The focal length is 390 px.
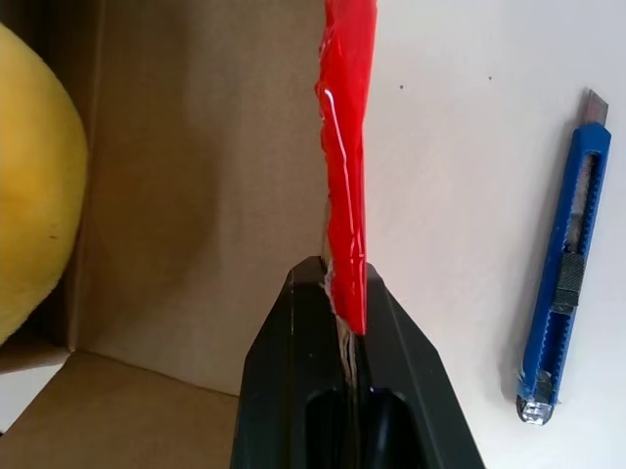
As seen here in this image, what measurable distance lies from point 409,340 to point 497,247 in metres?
0.12

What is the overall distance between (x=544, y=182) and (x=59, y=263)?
0.600 ft

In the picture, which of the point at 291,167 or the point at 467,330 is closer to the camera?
the point at 291,167

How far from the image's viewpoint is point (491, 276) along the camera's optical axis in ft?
0.55

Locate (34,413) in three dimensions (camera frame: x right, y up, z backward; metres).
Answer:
(-0.085, -0.056, -0.120)

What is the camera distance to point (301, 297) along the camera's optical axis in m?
0.07

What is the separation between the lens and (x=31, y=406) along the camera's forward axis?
0.404ft

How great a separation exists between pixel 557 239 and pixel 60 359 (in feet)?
0.67

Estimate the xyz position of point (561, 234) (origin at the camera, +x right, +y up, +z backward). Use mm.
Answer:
(107, 0, -159)

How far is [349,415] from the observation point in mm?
62

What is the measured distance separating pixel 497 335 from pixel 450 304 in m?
0.02

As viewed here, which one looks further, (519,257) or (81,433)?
(519,257)

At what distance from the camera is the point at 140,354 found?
0.14 meters

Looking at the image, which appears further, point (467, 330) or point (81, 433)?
point (467, 330)

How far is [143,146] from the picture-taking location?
13.5 centimetres

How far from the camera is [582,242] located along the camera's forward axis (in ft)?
0.52

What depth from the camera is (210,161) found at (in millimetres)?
133

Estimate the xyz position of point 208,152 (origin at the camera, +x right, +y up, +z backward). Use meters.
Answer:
(-0.033, 0.028, -0.133)

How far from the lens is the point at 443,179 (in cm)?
16.9

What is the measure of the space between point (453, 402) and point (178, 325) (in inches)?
4.07

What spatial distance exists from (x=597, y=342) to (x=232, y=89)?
0.589ft
